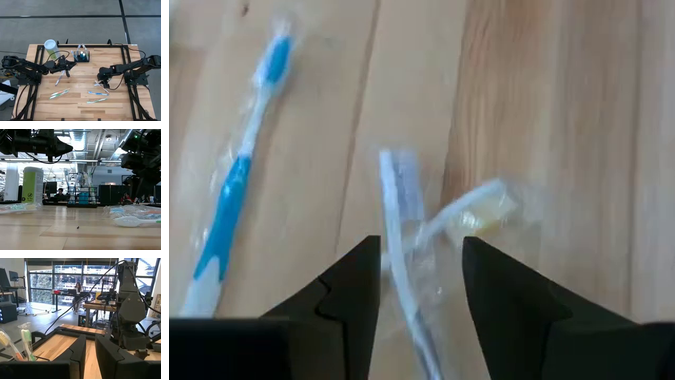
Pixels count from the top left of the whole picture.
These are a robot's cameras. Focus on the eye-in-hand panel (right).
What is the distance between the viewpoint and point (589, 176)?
0.496 ft

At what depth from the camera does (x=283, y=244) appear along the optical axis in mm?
154

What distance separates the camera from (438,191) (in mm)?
154

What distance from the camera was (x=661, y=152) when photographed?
0.496 feet

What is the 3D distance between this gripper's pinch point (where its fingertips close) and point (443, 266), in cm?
4.0

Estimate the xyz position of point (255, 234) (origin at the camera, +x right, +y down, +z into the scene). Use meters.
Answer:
(-0.080, 0.021, 0.156)

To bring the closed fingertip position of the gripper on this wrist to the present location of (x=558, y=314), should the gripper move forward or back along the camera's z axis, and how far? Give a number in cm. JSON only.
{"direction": "back", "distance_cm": 4.8}

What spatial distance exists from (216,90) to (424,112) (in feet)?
0.368

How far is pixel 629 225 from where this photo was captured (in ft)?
0.481

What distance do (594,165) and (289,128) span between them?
0.462 ft

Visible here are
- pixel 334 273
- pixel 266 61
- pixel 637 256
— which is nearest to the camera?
pixel 334 273

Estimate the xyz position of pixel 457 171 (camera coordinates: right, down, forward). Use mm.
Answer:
(15, -8, 155)

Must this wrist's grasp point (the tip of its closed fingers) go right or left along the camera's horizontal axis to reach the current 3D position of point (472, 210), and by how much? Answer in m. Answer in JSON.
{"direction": "right", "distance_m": 0.021}

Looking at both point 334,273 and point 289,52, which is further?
point 289,52

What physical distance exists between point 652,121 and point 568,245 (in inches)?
2.53

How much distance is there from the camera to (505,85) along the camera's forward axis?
16.1 cm

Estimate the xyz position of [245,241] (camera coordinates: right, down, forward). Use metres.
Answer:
(-0.085, 0.025, 0.156)

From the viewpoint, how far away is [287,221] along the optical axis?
0.513 ft

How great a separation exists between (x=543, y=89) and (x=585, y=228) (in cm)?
6.4

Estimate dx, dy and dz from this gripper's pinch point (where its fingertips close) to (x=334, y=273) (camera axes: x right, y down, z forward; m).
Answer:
(-0.020, 0.000, -0.035)

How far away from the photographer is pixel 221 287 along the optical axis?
0.152 metres

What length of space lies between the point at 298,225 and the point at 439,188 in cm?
6.8

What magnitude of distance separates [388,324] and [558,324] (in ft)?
0.333

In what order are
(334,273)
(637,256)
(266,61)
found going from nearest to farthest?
(334,273), (637,256), (266,61)

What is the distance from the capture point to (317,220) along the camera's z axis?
0.510 feet

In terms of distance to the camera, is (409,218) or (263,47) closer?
(409,218)
